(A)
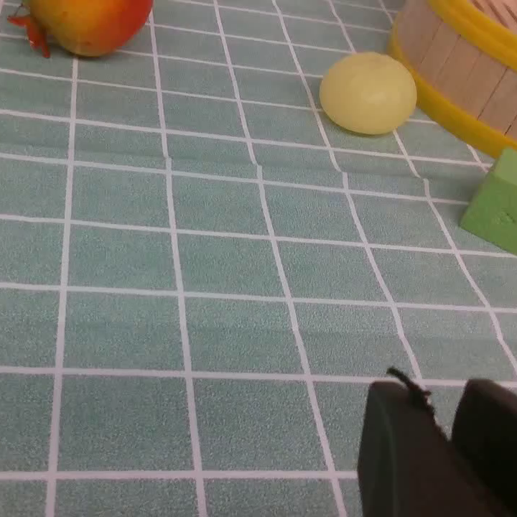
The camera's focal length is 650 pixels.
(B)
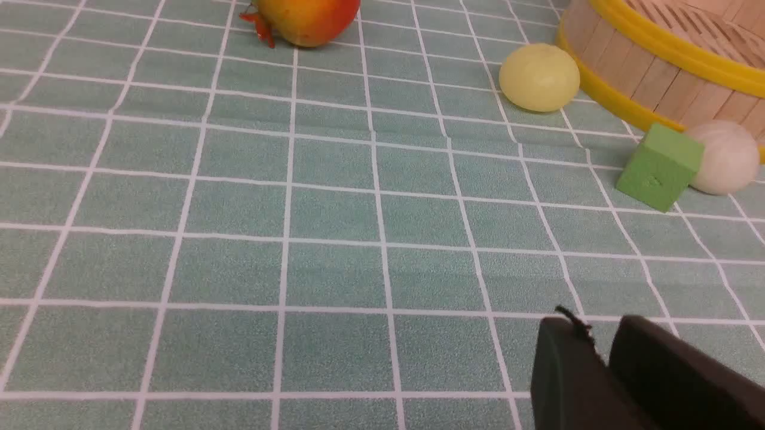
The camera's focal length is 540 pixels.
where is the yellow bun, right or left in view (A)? Right.
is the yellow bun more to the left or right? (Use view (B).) Right.
